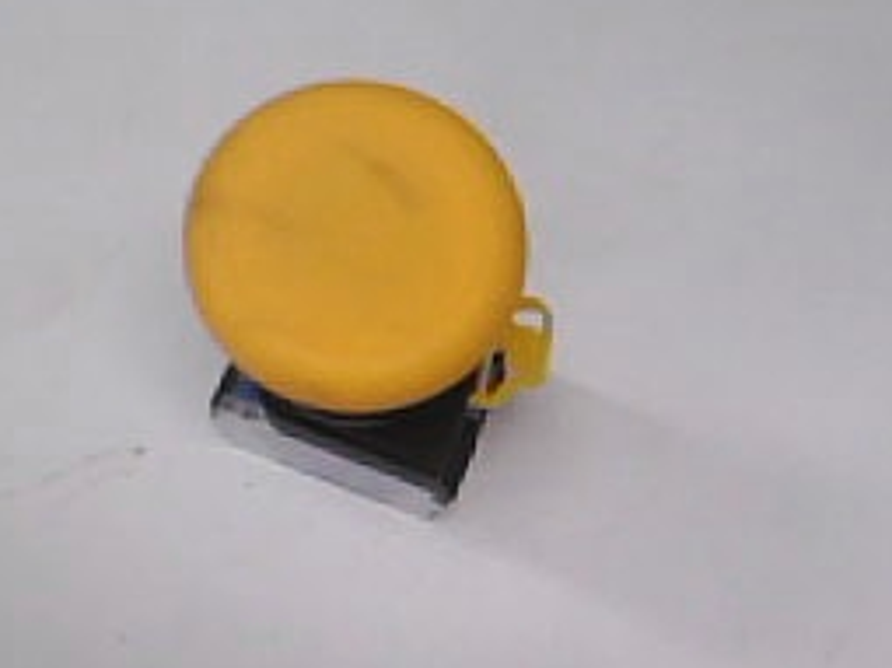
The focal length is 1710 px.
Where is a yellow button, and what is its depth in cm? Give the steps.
Pixel: (355, 215)
Edges: (187, 246), (526, 246)
Span in pixels = 526 - 187 = 339 px
Physical span ≈ 3.7 cm
Distance = focal length · physical span / span in pixels = 1710 · 3.7 / 339 = 18.7 cm
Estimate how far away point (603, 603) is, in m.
0.26
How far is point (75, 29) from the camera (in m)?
0.27
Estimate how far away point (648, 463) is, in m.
0.27
